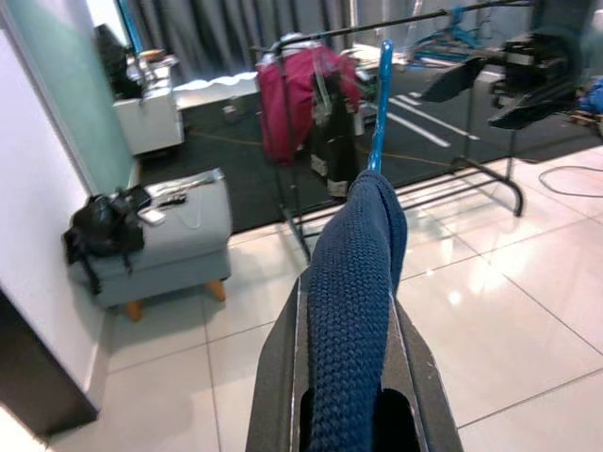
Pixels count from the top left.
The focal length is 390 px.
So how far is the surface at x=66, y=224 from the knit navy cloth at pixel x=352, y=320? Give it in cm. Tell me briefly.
About 142.5 cm.
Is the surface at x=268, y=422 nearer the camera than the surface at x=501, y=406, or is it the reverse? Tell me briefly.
The surface at x=268, y=422.
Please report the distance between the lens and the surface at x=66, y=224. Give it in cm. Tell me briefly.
Looks like 124.9 cm.
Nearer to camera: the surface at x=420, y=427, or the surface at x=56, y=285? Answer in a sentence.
The surface at x=420, y=427 is nearer.
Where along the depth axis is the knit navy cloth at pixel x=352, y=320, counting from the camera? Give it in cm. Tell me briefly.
7.2 cm or so.
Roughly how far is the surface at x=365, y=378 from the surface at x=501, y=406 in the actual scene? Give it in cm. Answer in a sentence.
That's roughly 115.7 cm.
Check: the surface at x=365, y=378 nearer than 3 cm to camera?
No.
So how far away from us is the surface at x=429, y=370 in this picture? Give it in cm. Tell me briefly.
Looks like 7.0 cm.
